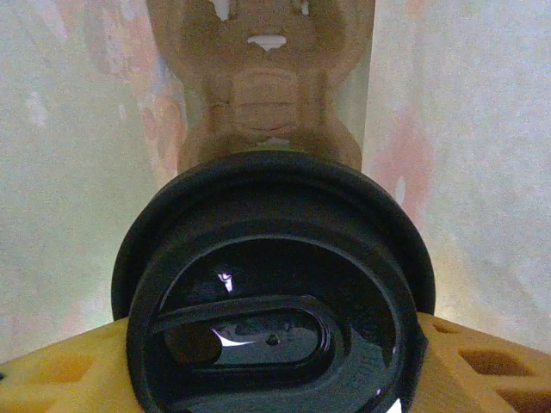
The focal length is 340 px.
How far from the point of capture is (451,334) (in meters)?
0.08

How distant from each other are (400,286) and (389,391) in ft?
0.10

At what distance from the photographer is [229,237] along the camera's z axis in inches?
2.71

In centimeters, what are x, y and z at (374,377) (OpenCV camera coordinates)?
(2.5, 4.1, 8.2)

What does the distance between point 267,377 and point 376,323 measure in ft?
0.10

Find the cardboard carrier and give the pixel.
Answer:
(263,86)

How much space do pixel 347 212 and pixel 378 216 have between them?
1.1 cm

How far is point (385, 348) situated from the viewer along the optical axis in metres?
0.08

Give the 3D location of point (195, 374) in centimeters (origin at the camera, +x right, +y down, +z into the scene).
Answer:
(-1.9, 4.1, 8.3)

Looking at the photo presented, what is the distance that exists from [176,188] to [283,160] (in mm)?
26

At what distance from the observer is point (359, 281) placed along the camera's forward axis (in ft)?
0.25

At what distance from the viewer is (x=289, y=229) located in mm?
69

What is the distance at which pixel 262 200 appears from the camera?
76 millimetres

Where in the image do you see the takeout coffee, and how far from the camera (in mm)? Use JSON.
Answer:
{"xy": [275, 259], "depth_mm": 74}

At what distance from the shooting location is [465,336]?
0.246ft

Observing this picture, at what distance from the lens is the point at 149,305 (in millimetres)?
72
